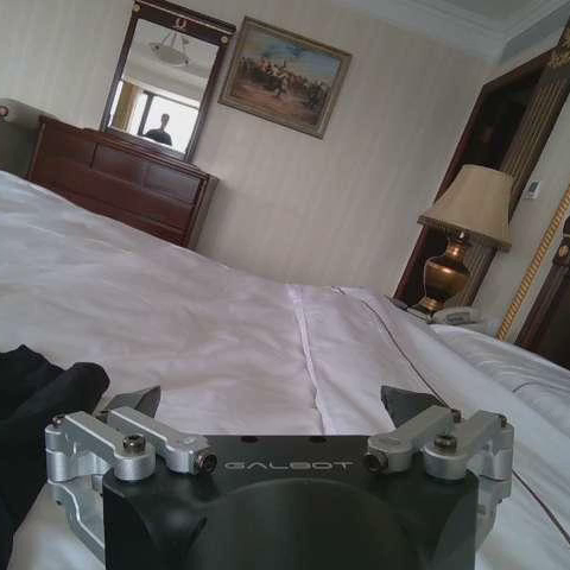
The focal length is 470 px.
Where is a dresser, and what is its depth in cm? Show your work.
Location: (132, 184)
Edges: (35, 148), (204, 212)
Size in pixels = sqrt((204 - 35)**2 + (212 - 148)**2) = 181 px
True size ~ 117.1 cm
Distance = focal length * true size / size in pixels = 470 * 117.1 / 181 = 304.1 cm
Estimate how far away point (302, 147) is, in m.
3.406
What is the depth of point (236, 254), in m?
3.572
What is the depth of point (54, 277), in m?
0.770
